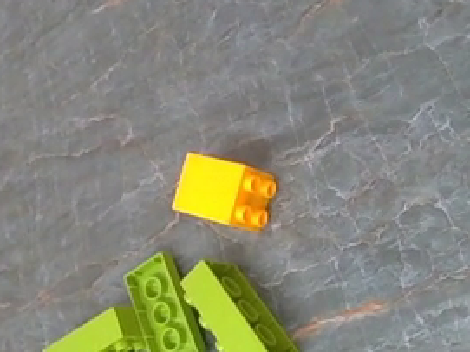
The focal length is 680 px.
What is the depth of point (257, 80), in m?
0.38
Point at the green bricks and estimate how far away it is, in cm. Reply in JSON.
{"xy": [167, 309], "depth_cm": 38.4}
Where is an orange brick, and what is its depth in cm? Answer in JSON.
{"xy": [226, 191], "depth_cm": 34.7}
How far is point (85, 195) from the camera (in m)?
0.45
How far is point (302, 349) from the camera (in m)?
0.34
